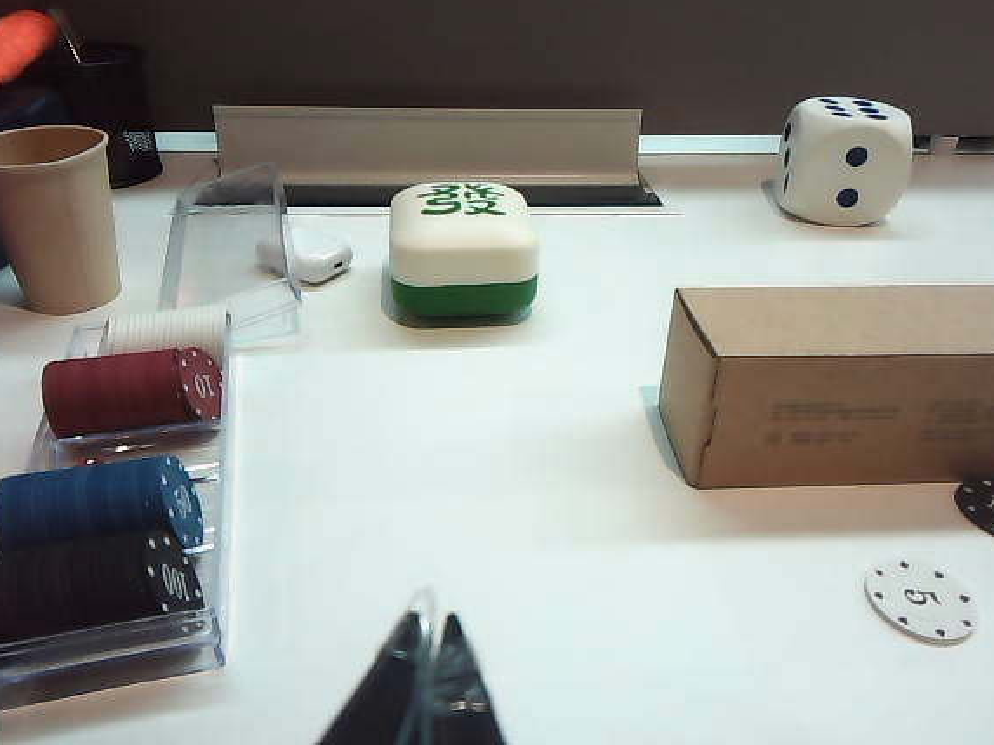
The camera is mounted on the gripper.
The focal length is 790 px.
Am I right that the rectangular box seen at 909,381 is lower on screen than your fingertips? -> no
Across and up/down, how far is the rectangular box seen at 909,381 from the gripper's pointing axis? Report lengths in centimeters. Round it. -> 17 right and 10 down
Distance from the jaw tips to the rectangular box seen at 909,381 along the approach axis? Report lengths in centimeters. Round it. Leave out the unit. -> 21
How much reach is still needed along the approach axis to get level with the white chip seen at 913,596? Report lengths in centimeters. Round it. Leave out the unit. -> 15
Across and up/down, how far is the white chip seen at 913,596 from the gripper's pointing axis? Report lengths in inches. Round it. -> 6 right and 6 down
